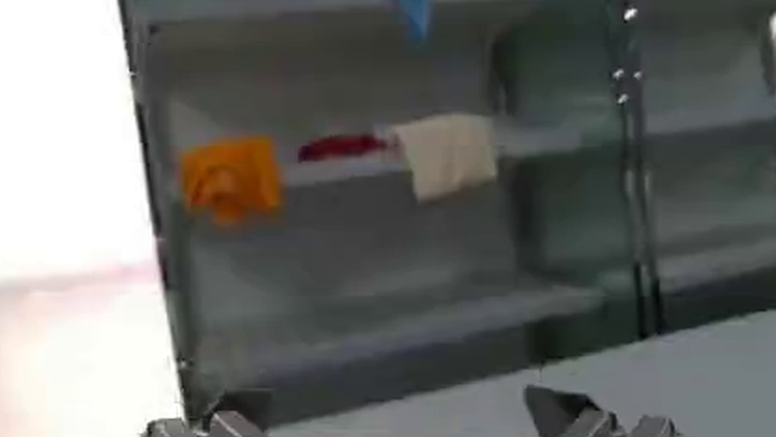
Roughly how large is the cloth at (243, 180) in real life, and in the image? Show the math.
Physical size ≈ 18.1 cm
Endpoints: (185, 192), (280, 173)
Size in the image = √((280 - 185)² + (192 - 173)²) = 97 px
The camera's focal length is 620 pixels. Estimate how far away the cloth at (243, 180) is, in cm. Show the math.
Depth = focal length × physical size / size in the image = 620 × 18.1 / 97 = 115.7 cm
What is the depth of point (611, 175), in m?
1.375
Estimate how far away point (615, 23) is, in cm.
124.5
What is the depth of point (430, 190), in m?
1.262
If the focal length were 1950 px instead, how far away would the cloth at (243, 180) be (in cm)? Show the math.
Depth = focal length × physical size / size in the image = 1950 × 18.1 / 97 = 363.9 cm
